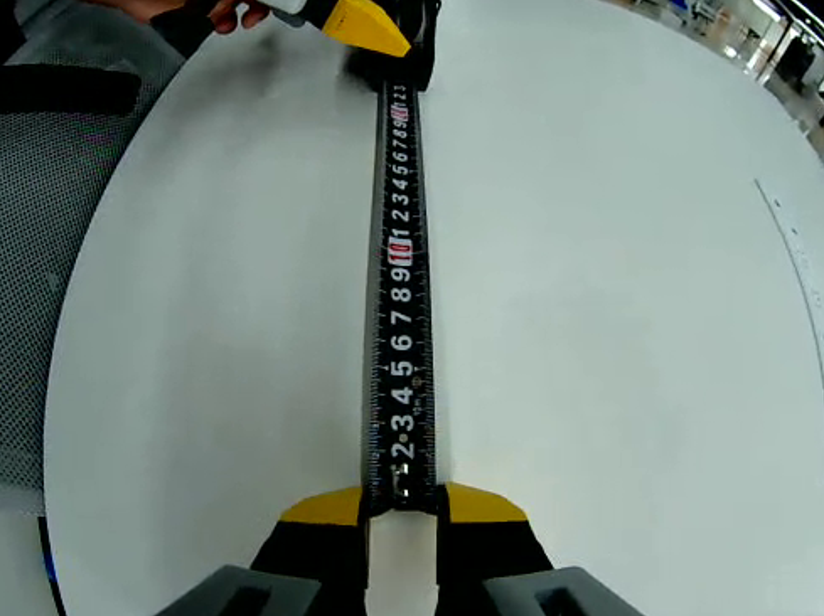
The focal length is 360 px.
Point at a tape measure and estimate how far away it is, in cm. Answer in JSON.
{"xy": [401, 430], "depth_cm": 11.5}
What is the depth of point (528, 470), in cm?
12.9
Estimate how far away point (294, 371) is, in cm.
14.2
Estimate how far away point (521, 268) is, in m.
0.16
